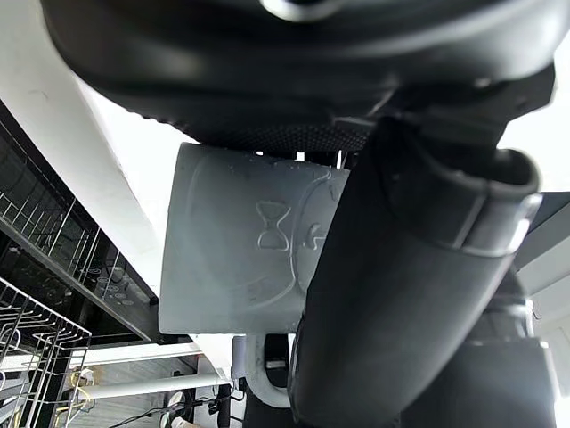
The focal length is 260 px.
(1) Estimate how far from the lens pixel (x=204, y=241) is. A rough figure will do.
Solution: 8 cm
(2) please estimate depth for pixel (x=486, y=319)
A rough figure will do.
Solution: 6 cm
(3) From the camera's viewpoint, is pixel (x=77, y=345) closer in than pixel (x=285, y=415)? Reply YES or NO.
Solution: NO
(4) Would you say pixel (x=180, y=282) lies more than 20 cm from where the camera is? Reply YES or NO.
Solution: NO
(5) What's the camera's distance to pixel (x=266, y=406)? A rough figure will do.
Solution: 10 cm
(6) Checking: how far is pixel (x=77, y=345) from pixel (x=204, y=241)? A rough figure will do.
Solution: 65 cm
